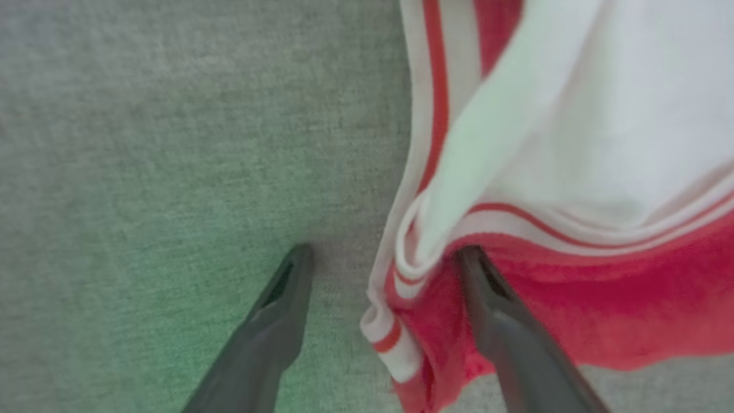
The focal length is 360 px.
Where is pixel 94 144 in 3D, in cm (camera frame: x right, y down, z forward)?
(-6.8, -1.6, 9.2)

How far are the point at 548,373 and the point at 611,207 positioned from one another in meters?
0.052

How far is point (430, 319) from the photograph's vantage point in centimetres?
10.3

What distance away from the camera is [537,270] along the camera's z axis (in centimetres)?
10.6

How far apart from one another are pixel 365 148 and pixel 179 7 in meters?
0.056

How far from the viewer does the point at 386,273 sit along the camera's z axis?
0.100m

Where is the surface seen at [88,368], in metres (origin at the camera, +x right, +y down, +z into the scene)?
(-0.079, 0.046, 0.104)

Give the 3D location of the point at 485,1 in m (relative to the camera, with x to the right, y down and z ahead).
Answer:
(0.027, -0.047, 0.081)

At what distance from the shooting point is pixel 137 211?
0.313 feet

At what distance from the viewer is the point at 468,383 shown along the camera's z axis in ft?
0.363

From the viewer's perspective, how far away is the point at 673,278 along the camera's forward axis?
0.343 feet

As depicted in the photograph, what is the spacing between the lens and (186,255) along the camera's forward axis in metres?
0.098

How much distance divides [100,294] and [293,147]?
0.215 ft

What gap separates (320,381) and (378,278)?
0.037 metres

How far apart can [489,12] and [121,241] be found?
108mm

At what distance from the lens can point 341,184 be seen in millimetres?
95

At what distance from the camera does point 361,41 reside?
0.293 feet

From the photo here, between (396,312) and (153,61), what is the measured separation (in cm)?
9.0
